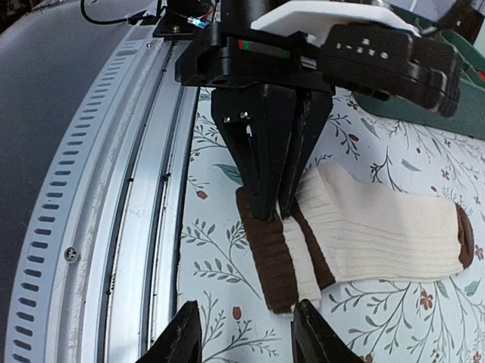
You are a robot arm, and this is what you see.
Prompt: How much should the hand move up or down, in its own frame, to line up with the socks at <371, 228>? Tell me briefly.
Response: Move 2.2 centimeters down.

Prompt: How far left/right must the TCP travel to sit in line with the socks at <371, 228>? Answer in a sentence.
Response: For the fingers to line up with the socks at <371, 228>, the hand should shift 9.6 centimeters right.

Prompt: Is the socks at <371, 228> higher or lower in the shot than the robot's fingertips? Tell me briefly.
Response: In the shot, the socks at <371, 228> appears higher than the robot's fingertips.

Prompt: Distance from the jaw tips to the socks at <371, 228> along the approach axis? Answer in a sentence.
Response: The forward distance from the fingertips along the gripper's pointing direction to the socks at <371, 228> is 8.3 centimeters.

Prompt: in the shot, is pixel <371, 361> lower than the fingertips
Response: Yes.

